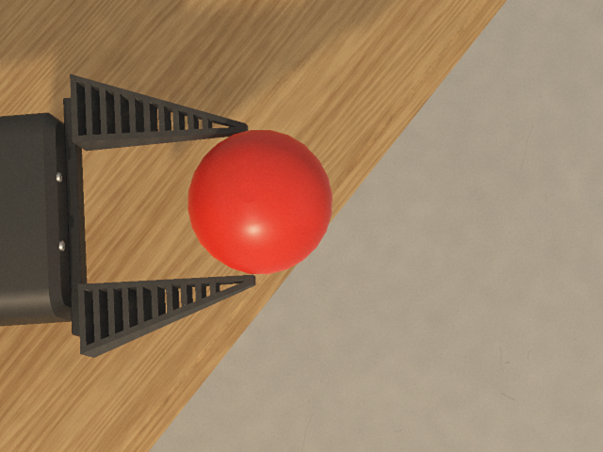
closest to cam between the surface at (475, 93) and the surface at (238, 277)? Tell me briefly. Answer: It looks like the surface at (238, 277) is nearer.
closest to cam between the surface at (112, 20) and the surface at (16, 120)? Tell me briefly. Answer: It looks like the surface at (16, 120) is nearer.
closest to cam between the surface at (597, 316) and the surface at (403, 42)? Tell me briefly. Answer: It looks like the surface at (403, 42) is nearer.
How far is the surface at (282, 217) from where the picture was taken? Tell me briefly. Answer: 3.3 ft from the camera.
